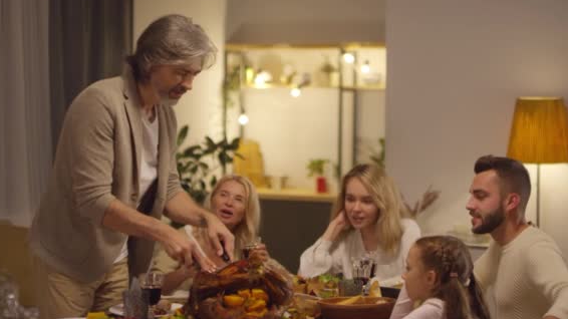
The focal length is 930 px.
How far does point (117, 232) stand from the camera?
279 cm

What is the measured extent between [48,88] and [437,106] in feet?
6.90

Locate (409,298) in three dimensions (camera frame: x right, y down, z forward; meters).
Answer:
(0.35, 0.38, 2.55)

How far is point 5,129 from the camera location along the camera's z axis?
185 inches

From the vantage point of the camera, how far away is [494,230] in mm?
3091

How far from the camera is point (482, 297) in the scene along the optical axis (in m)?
2.50

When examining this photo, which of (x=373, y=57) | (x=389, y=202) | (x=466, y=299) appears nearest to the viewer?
(x=466, y=299)

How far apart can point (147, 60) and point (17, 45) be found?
2.17 meters

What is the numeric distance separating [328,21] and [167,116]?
4486mm

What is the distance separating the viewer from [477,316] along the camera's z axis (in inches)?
96.9

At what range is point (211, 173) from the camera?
7.19 meters

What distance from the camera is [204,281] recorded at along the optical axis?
2.44 m

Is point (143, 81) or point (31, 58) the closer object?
point (143, 81)

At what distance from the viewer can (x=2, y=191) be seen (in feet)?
15.4

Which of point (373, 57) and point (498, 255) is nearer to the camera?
point (498, 255)

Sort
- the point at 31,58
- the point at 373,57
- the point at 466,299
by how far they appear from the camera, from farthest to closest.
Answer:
the point at 373,57
the point at 31,58
the point at 466,299

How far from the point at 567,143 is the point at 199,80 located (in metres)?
3.00

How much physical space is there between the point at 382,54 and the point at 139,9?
2.06m

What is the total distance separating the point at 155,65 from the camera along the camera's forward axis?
2.75 meters

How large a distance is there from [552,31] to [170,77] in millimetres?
2774

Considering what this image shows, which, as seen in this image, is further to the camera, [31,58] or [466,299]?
[31,58]

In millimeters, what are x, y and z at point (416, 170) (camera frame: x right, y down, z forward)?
(741, 59, 5186)

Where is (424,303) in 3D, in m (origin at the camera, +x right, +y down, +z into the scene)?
(0.37, 0.38, 2.44)
